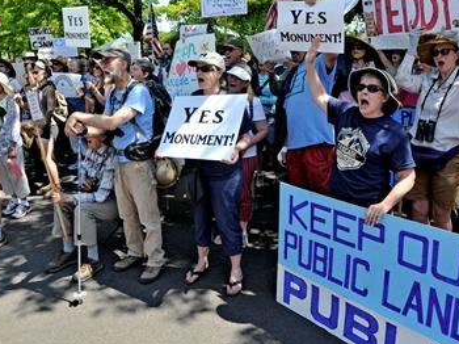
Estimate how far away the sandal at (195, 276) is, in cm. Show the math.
Edges: (185, 284), (207, 268)
Real size across the view: about 21.7 cm
Apparent size = sqrt((207 - 185)^2 + (284 - 268)^2) = 27 px
Focal length: about 400 px
Distance = focal length * real size / apparent size = 400 * 21.7 / 27 = 321.5 cm
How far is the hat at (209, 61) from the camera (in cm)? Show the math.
Edges: (188, 61), (225, 67)
Real size across the view: about 26.5 cm
Apparent size = sqrt((225 - 188)^2 + (67 - 61)^2) = 37 px
Distance = focal length * real size / apparent size = 400 * 26.5 / 37 = 286.5 cm
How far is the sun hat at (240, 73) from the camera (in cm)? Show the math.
Edges: (227, 70), (251, 80)
Real size across the view: about 21.8 cm
Apparent size = sqrt((251 - 227)^2 + (80 - 70)^2) = 26 px
Distance = focal length * real size / apparent size = 400 * 21.8 / 26 = 335.4 cm
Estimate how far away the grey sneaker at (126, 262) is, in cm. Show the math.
Edges: (113, 268), (143, 257)
Real size across the view: about 26.9 cm
Apparent size = sqrt((143 - 113)^2 + (268 - 257)^2) = 32 px
Distance = focal length * real size / apparent size = 400 * 26.9 / 32 = 336.2 cm
